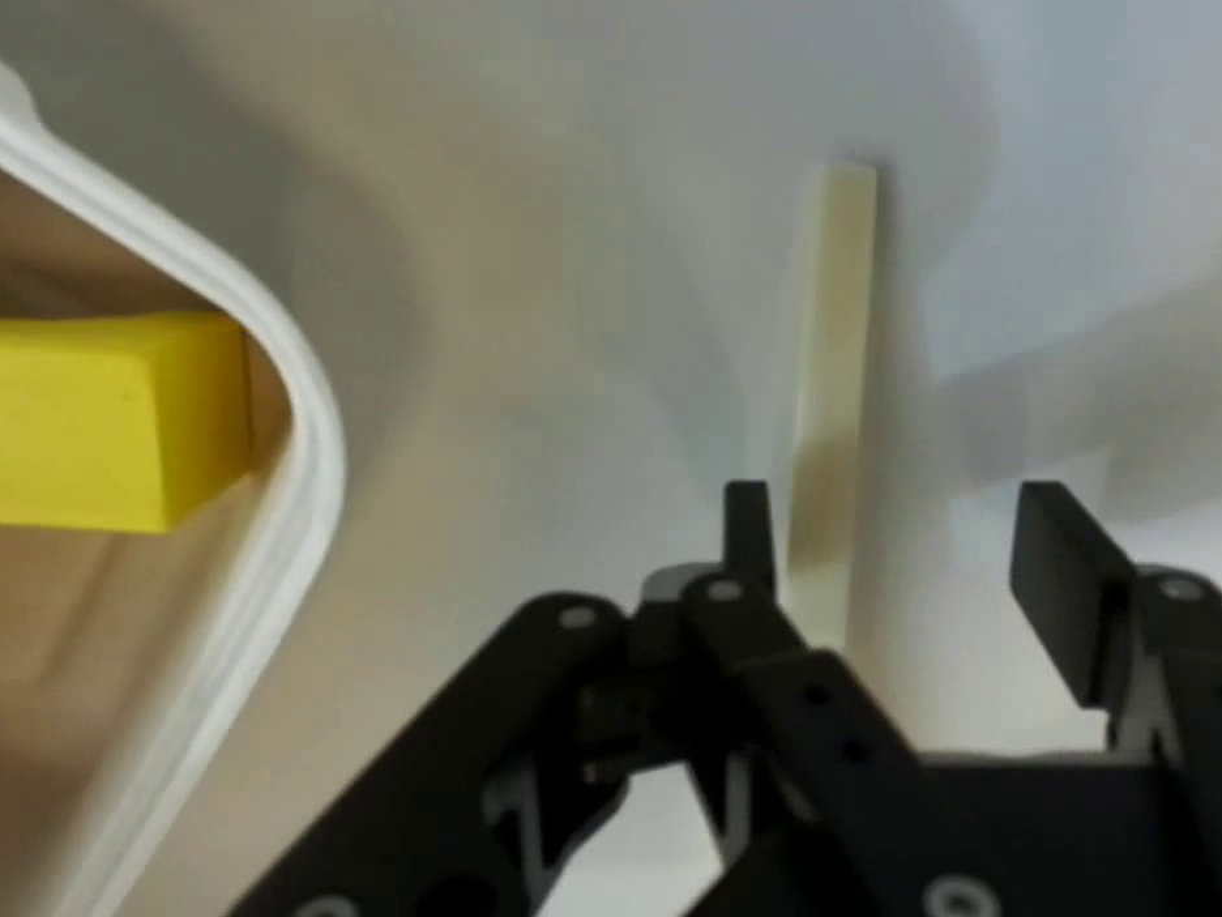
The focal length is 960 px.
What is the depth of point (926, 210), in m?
0.165
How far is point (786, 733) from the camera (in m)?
0.090
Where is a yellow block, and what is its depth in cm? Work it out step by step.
Pixel: (56, 422)
Edges: (52, 525), (64, 321)
Span in pixels = √((64 - 52)² + (525 - 321)²) = 204 px
True span ≈ 3.1 cm
Depth = focal length · true span / span in pixels = 960 · 3.1 / 204 = 14.6 cm
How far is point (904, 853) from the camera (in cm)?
7.3
